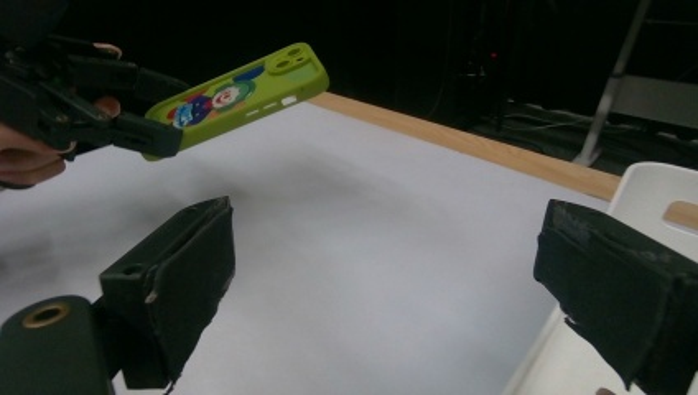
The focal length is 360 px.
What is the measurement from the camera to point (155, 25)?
40.07 inches

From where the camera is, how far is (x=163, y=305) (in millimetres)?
62

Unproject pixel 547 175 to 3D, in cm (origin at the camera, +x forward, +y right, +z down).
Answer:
(43.3, 24.2, -2.6)

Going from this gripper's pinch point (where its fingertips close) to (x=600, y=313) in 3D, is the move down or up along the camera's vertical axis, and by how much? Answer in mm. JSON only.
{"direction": "down", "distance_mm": 17}

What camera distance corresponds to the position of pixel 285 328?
0.255 metres

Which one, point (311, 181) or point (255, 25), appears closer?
point (311, 181)

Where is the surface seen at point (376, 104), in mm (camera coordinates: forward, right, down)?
(1651, 128, -424)

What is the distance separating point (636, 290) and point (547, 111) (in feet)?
7.673

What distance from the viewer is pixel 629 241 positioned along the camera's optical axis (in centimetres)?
7.0

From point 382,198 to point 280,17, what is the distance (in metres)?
1.218

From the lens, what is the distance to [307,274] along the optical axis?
29.7cm

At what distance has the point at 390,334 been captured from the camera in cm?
24.7

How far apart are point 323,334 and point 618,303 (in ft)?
0.685

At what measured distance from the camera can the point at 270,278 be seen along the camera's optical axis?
0.293 m

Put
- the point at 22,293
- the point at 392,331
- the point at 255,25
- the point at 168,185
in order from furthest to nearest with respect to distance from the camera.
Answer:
the point at 255,25
the point at 168,185
the point at 22,293
the point at 392,331

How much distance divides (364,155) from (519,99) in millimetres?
2045

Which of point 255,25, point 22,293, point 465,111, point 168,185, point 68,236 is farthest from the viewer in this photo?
point 465,111

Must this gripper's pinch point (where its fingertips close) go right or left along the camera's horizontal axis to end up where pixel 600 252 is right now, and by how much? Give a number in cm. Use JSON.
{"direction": "right", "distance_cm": 4.3}

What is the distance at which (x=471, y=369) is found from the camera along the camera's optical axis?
22.4cm

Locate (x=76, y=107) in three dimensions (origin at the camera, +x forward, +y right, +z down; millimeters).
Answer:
(220, -168, -55)

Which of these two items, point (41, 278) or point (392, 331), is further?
point (41, 278)

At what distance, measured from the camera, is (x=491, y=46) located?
75.61 inches

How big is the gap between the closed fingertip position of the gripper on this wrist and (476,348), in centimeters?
17.3

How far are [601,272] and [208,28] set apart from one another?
1318 mm

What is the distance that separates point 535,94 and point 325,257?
2184 millimetres

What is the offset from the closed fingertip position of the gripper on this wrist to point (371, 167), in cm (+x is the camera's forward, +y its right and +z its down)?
(32.0, 1.9, -4.2)
